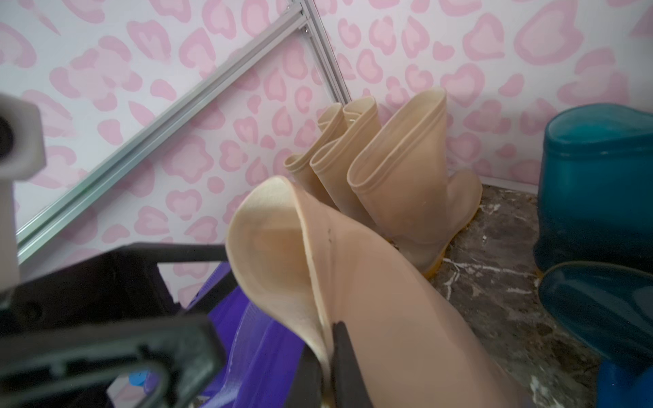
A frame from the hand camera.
What's the depth of the spot at (515, 283) in this frame in mm? Answer: 359 millimeters.
Can you tell how far the spot at (216, 37) is from the camera in mm? Answer: 422 millimeters.
What distance is the spot at (170, 173) from the camera at in mm? Answer: 435 millimeters.
